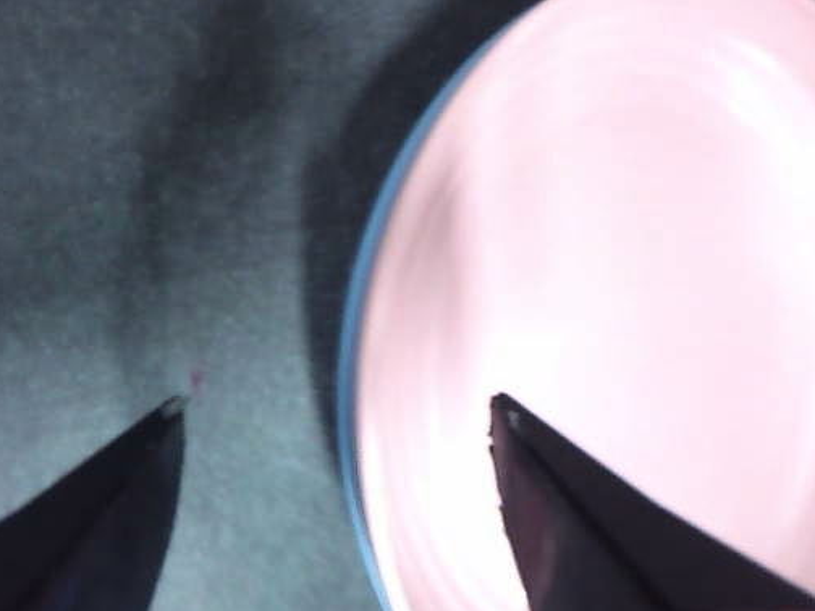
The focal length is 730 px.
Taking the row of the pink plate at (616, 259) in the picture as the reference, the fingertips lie below it.
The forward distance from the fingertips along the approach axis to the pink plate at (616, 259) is 7.9cm.
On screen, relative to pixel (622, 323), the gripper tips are lower.
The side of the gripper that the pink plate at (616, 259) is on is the right.
